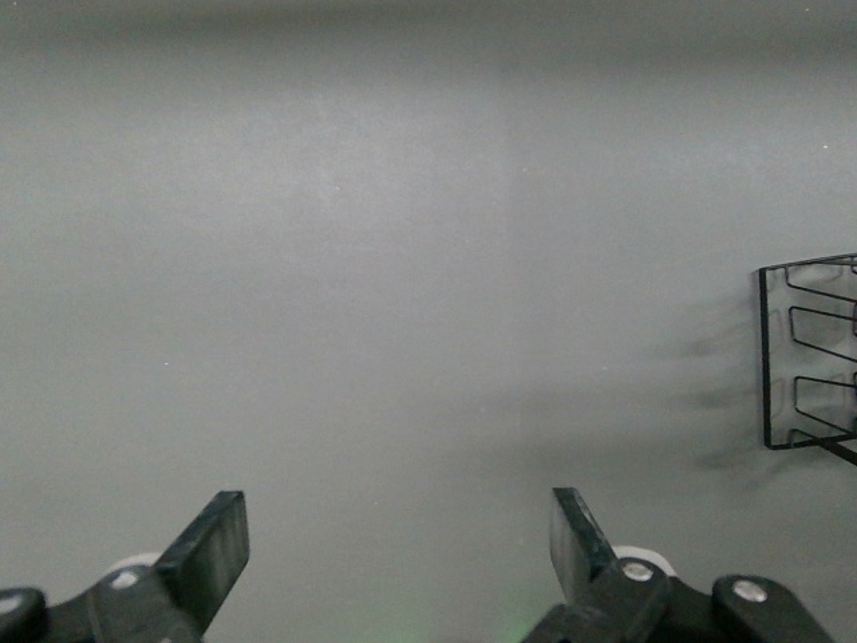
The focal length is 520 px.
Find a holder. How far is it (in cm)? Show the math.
Position in the image: (804, 356)
Edges: (806, 260), (806, 446)
Size in the image = 446 - 260 = 186 px
Actual size ≈ 23.0 cm
Distance = focal length * actual size / size in the image = 520 * 23.0 / 186 = 64.3 cm
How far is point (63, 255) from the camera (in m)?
0.631
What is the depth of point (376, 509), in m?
0.666
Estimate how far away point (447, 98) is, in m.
0.597
